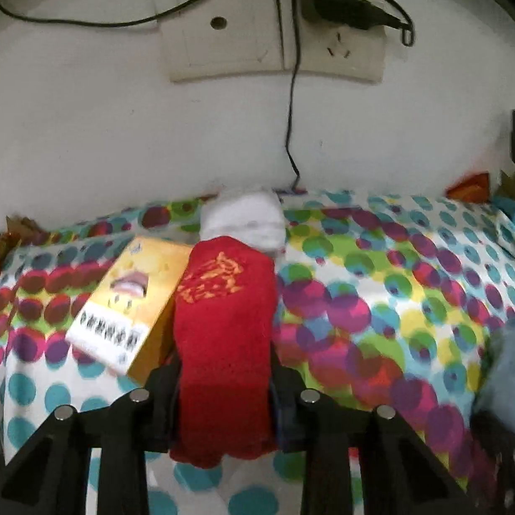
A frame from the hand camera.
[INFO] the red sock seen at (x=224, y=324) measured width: 3.3 centimetres.
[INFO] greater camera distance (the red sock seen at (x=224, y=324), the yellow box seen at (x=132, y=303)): The yellow box.
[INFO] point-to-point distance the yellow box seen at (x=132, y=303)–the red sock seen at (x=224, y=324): 6.7 centimetres.
